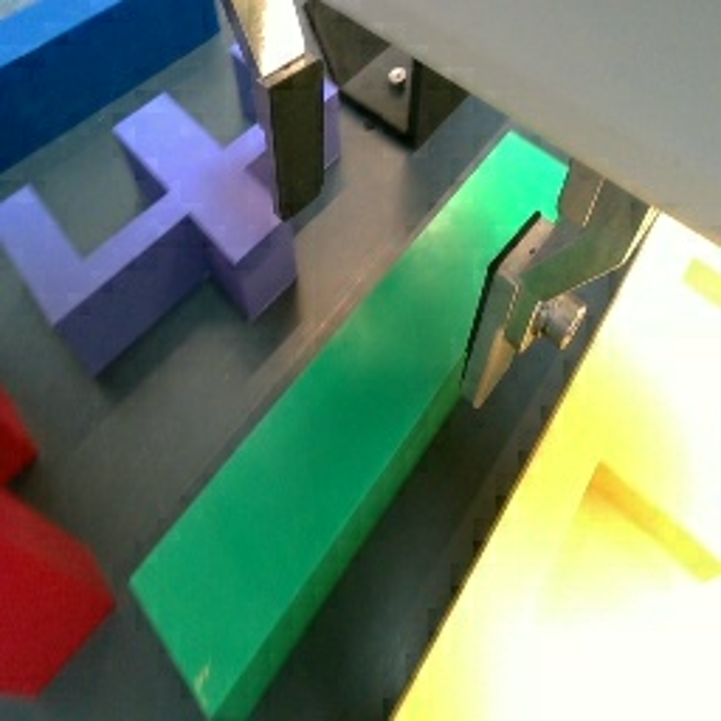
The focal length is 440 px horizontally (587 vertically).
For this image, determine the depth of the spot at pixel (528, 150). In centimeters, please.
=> 19.5
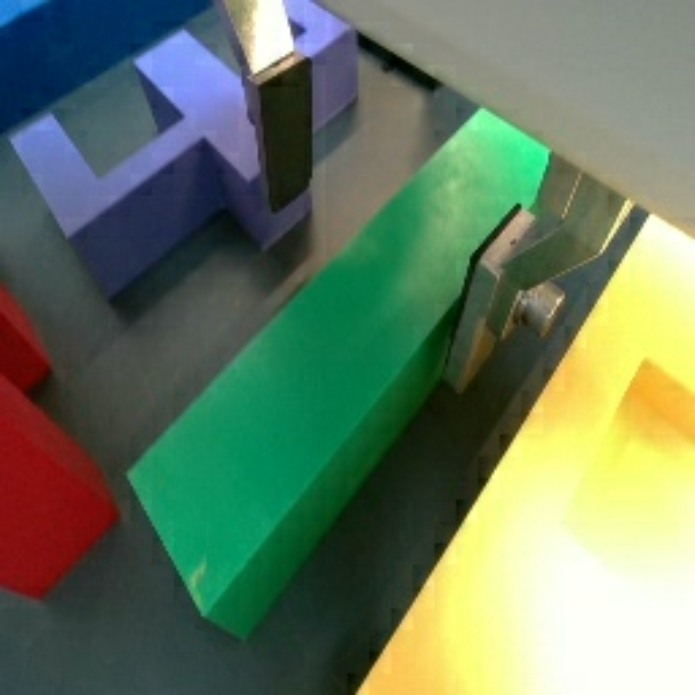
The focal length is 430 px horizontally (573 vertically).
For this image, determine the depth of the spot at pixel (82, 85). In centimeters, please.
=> 26.3
